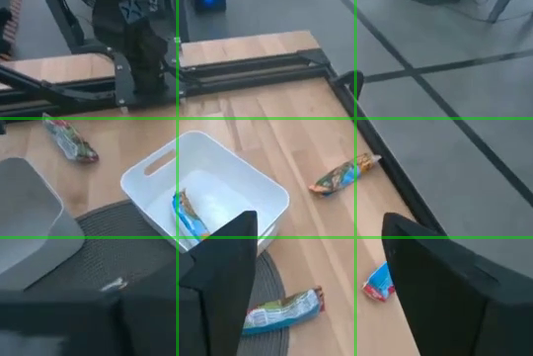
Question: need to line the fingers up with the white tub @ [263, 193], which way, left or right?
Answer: left

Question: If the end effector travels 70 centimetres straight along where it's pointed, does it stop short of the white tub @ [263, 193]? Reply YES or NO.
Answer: NO

